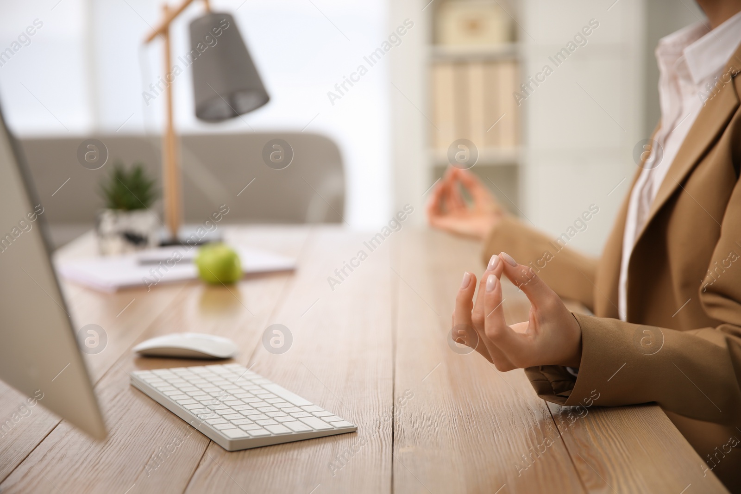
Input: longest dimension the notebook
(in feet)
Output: 1 ft.
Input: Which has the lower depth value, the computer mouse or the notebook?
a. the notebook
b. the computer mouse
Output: b
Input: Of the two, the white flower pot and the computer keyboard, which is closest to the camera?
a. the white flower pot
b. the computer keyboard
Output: b
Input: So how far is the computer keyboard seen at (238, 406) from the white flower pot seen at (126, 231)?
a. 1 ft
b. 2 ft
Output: b
